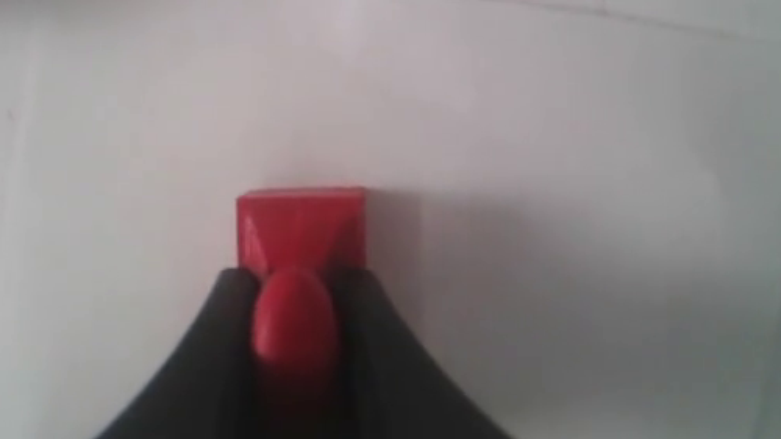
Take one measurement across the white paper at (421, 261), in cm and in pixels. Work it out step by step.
True size ≈ 13.6 cm
Opposite edges: (12, 200), (777, 314)
Apparent size = √((777 − 12)² + (314 − 200)²) = 773 px
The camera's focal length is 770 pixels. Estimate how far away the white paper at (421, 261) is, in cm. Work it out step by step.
Depth = focal length × true size ÷ apparent size = 770 × 13.6 ÷ 773 = 13.5 cm
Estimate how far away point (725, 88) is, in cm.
12.9
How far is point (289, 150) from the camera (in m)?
0.140
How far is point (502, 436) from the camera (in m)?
0.078
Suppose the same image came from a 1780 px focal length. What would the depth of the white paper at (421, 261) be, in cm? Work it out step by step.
Depth = focal length × true size ÷ apparent size = 1780 × 13.6 ÷ 773 = 31.3 cm
